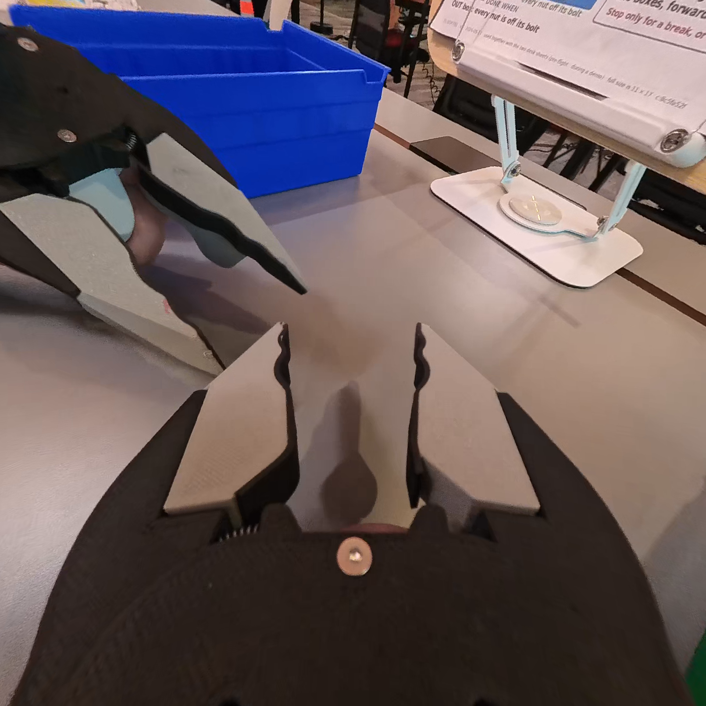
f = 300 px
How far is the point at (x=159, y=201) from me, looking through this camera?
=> The camera is 15.2 centimeters from the point at (x=159, y=201).
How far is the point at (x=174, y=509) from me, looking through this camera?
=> The camera is 6.0 centimeters from the point at (x=174, y=509).
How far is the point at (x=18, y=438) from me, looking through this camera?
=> The camera is 15.6 centimeters from the point at (x=18, y=438).
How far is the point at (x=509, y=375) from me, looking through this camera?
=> The camera is 21.9 centimeters from the point at (x=509, y=375).
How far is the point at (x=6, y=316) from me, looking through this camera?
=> The camera is 19.8 centimeters from the point at (x=6, y=316).
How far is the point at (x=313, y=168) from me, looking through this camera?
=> The camera is 33.2 centimeters from the point at (x=313, y=168).
